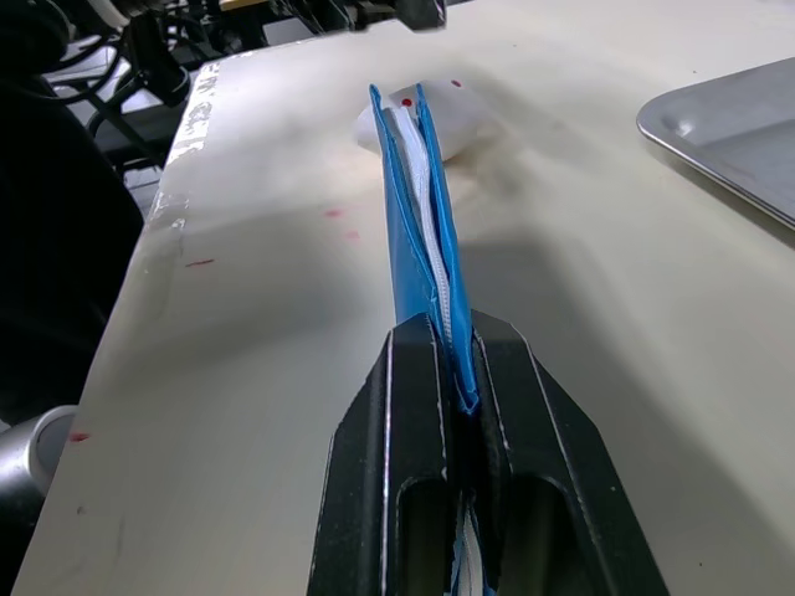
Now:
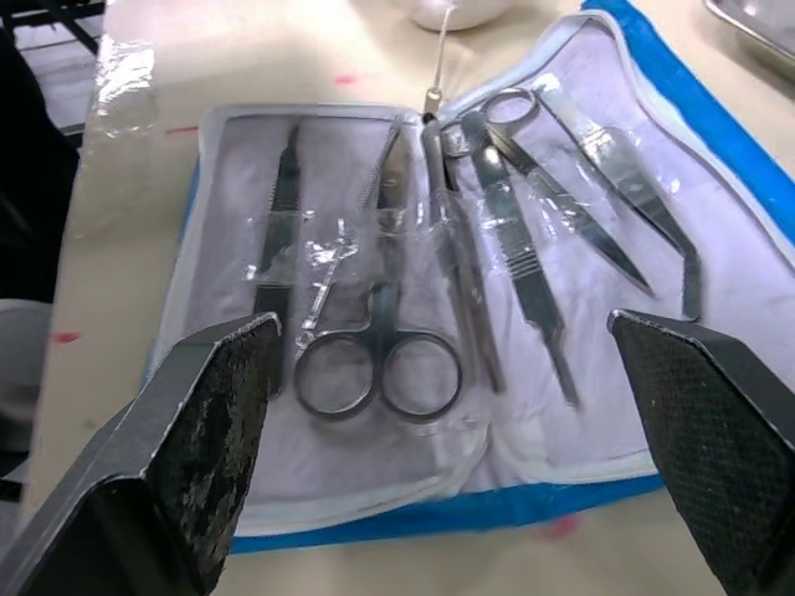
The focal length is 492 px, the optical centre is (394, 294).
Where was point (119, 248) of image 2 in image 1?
[132, 363]
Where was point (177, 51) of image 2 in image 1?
[208, 198]
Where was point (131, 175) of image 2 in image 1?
[152, 303]
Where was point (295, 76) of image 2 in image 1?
[291, 214]
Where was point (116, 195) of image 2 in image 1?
[138, 320]
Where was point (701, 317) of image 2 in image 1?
hidden
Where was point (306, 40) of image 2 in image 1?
[307, 182]
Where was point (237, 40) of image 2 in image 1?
[255, 185]
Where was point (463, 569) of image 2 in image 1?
out of view
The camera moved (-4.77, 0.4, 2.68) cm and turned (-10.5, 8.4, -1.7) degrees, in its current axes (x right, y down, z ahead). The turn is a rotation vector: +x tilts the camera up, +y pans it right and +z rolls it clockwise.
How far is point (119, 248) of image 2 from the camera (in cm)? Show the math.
Same point in image 1: (132, 363)
Lens distortion: small
With the camera's turn undone = (132, 363) rotated by (10.5, -8.4, 1.7) degrees = (33, 265)
Parallax in x = 33 - 119 = -86 px
Pixels from centre = 33 - 394 = -361 px
Depth = (focal length × move right - pixels from centre × move ahead) / parallax = (492 × (-4.77) - (-361) × 2.68) / (-86) = (-2346.84 - (-967.48)) / (-86) = -1379.36 / (-86) = 16.0 cm
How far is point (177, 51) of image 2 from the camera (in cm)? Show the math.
Same point in image 1: (208, 198)
Lens distortion: small
With the camera's turn undone = (208, 198) rotated by (10.5, -8.4, 1.7) degrees = (110, 81)
Parallax in x = 110 - 177 = -67 px
Pixels from centre = 110 - 394 = -284 px
Depth = (focal length × move right - pixels from centre × move ahead) / parallax = (492 × (-4.77) - (-284) × 2.68) / (-67) = (-2346.84 - (-761.12)) / (-67) = -1585.72 / (-67) = 23.7 cm
